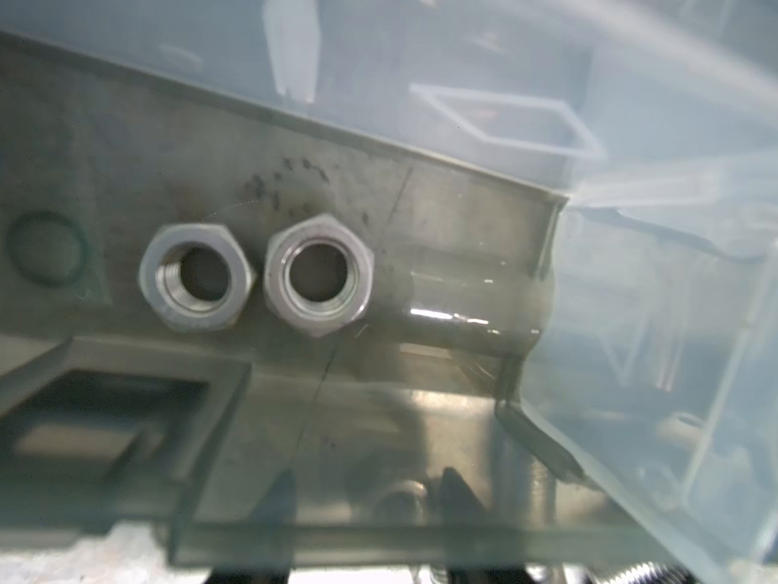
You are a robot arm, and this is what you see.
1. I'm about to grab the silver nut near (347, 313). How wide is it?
2.5 centimeters.
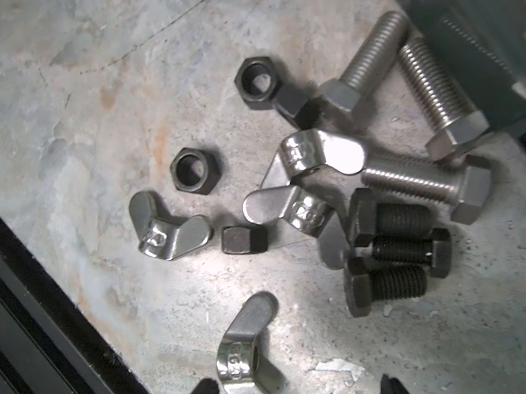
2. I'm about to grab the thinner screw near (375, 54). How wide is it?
1.5 centimeters.
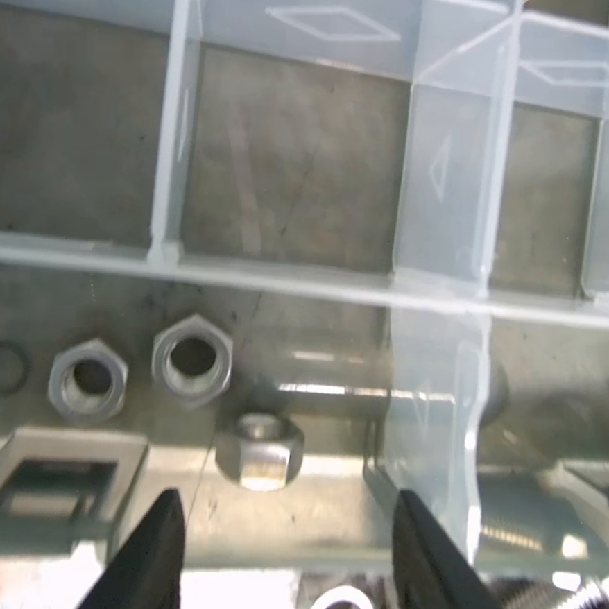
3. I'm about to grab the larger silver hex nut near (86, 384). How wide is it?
2.1 centimeters.
